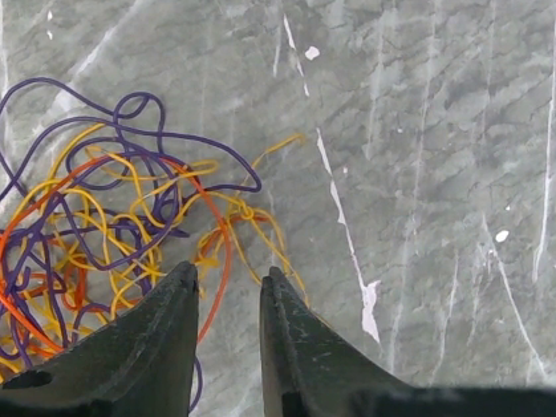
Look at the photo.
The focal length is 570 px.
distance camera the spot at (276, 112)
About 28.5 centimeters from the camera.
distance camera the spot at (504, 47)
About 31.4 centimeters from the camera.
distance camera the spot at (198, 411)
About 27.9 centimeters from the camera.
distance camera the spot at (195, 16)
About 27.4 centimeters from the camera.
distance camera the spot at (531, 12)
About 31.8 centimeters from the camera.
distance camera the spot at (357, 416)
About 3.7 centimeters from the camera.
